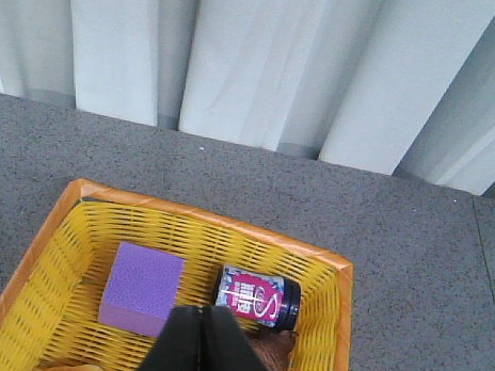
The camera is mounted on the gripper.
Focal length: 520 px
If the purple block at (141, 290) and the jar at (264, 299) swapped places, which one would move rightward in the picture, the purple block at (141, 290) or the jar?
the purple block
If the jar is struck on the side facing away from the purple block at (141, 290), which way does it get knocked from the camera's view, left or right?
left
